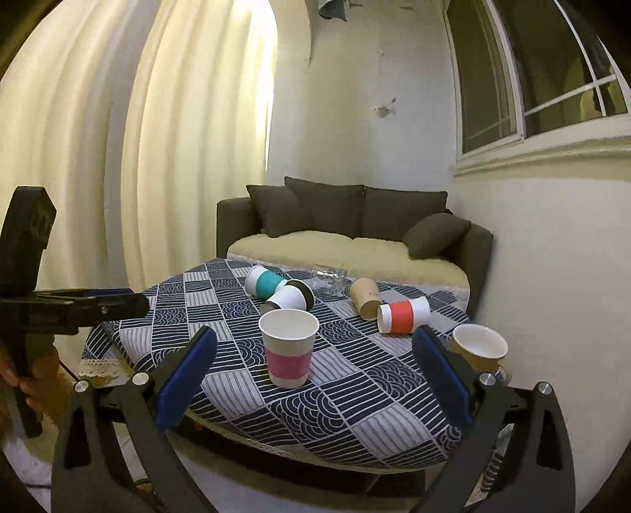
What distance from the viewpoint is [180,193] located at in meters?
1.093

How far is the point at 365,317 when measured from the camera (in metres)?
0.484

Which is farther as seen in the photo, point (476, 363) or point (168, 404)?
point (476, 363)

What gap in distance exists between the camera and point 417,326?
0.410m

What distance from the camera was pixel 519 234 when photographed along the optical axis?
64.0 centimetres

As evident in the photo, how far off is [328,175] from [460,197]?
36.00 inches

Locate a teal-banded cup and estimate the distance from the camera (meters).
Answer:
(264, 284), 0.521 meters

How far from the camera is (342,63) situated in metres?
1.355

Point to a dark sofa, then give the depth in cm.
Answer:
(355, 225), 150.9 cm

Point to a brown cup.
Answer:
(364, 297)

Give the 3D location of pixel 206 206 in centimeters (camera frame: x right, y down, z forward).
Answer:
(-63.0, -33.5, 131.6)

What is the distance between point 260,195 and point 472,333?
1.184 metres

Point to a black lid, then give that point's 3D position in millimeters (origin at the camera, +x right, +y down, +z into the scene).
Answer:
(303, 291), at (-18, 56, 465)

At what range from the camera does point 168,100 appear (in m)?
0.815

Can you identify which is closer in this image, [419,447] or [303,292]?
[419,447]

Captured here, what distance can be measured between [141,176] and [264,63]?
1.442 m

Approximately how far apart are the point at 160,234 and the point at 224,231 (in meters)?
0.338

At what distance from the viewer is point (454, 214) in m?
1.368

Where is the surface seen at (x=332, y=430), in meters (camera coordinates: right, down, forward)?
(0.024, 0.205, 0.245)

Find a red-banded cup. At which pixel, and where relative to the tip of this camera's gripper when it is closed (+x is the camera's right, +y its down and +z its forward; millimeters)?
(402, 315), offset (163, 61, 285)

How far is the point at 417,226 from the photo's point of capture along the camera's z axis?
119.5 cm

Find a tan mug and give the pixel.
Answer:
(478, 348)
